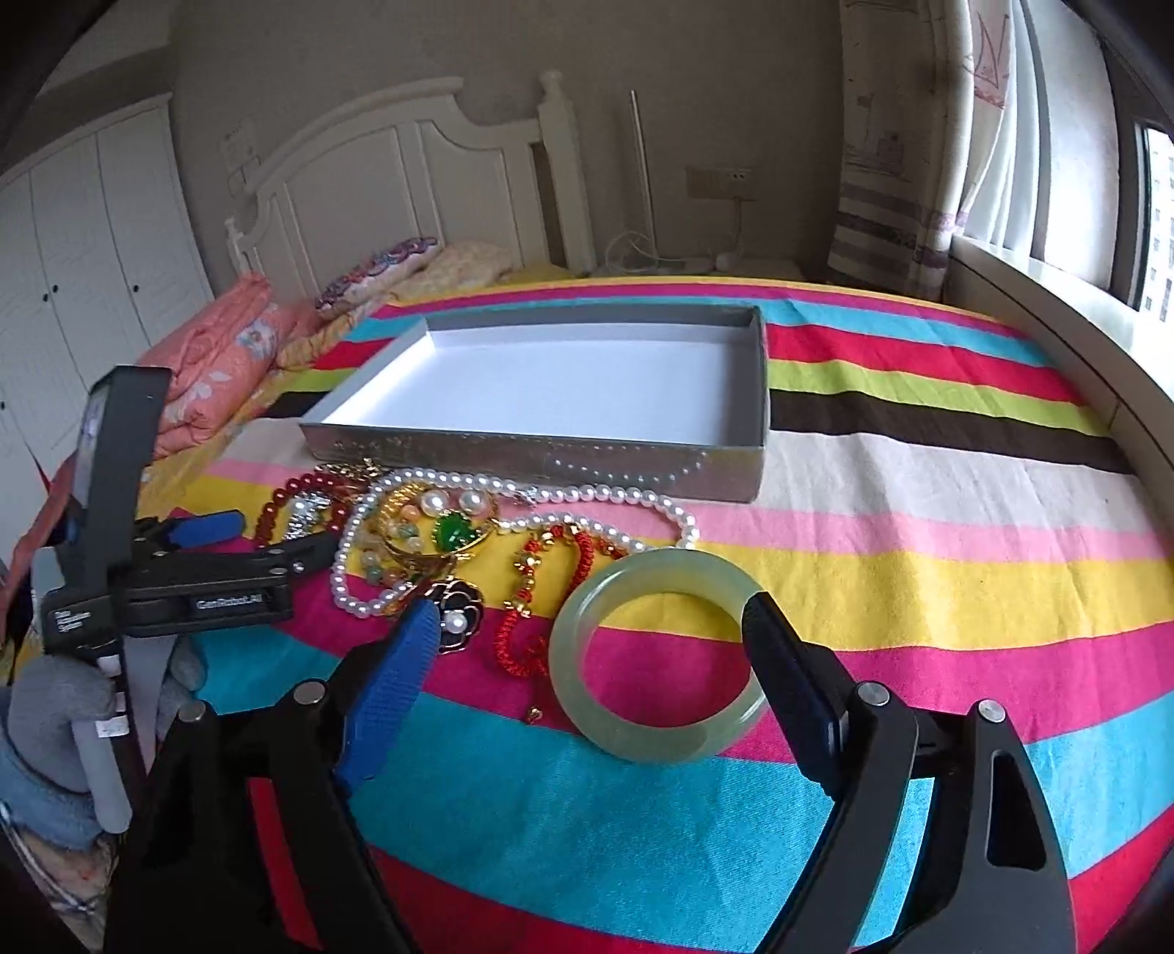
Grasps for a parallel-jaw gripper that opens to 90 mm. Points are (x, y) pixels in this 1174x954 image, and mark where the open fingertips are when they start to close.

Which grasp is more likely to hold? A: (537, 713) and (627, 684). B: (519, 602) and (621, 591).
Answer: A

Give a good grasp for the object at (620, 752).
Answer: [[545, 605], [775, 613]]

